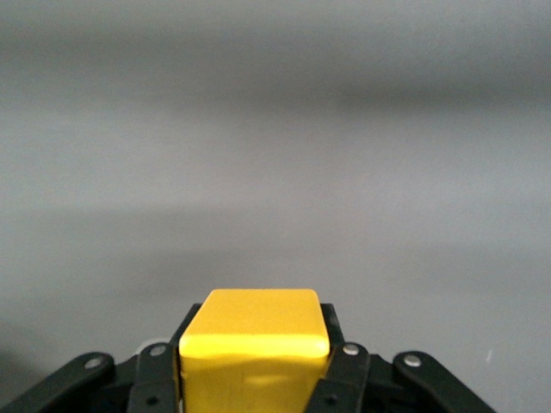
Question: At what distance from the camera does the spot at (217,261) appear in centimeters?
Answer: 42.6 cm or so.

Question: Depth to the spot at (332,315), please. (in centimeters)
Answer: About 14.7 cm from the camera.

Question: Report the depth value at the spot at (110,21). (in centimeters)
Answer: Looks like 38.0 cm.

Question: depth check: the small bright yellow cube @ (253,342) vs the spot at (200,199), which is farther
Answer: The spot at (200,199), I'd say.

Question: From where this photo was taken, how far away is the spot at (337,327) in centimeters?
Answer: The depth is 13.5 cm.

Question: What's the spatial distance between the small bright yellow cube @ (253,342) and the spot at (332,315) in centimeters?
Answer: Best guess: 5.3 cm.

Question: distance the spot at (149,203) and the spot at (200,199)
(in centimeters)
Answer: About 6.5 cm apart.

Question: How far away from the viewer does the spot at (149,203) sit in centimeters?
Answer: I'd say 41.6 cm.

